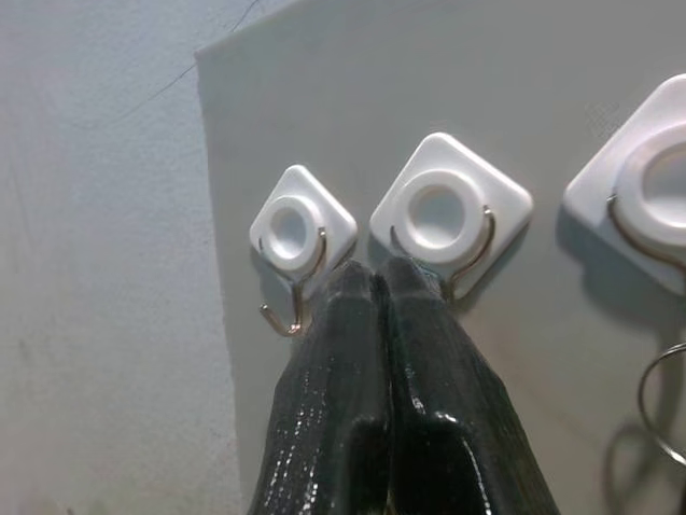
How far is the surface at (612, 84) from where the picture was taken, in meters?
0.106 m.

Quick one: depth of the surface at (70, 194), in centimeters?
28.5 cm.

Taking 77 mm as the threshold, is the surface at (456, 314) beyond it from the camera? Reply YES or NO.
YES.

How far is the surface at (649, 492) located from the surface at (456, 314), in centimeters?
6.4 cm.

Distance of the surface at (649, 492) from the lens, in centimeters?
11.0 cm.

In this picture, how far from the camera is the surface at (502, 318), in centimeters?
12.9 cm.

